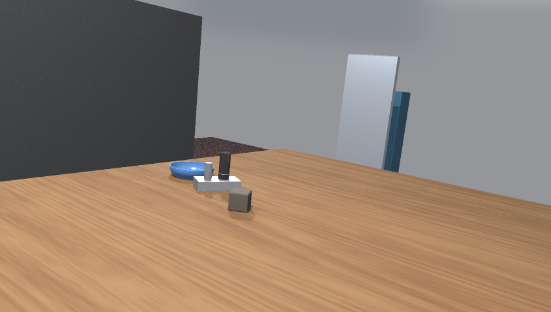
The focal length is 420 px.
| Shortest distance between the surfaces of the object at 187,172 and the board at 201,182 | 22 mm |
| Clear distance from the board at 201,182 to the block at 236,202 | 67 mm |
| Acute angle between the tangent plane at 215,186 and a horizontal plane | 90° |
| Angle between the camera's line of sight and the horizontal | 10° |
